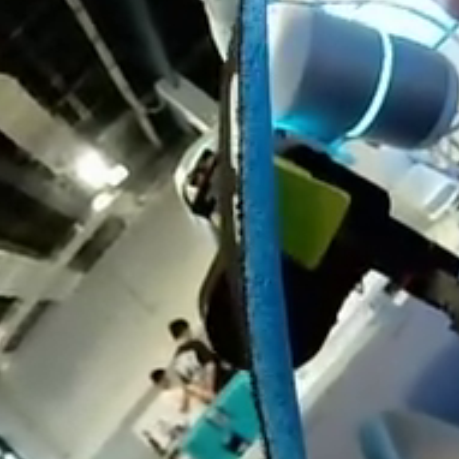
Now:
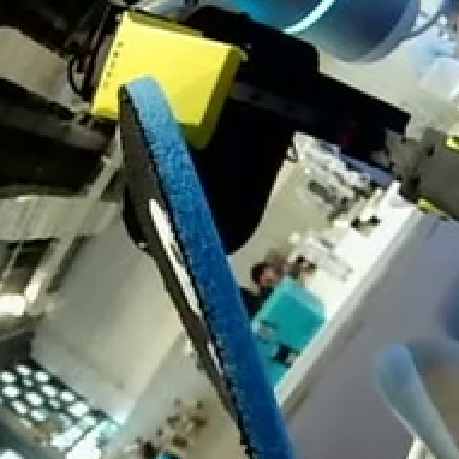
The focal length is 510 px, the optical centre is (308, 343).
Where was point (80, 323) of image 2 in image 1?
[32, 388]
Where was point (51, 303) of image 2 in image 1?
[6, 363]
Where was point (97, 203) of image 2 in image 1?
[64, 269]
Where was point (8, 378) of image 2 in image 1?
out of view
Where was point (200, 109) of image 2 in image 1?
moved
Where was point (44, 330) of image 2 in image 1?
out of view
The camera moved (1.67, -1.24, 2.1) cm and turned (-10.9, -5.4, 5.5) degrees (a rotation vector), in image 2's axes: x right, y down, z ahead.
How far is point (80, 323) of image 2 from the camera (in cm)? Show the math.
Match in image 1: (32, 388)
Lens distortion: too large to triangulate
Depth ~ 676.7 cm
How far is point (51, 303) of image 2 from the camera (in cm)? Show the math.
Match in image 1: (6, 363)
Lens distortion: too large to triangulate
Depth ~ 673.6 cm
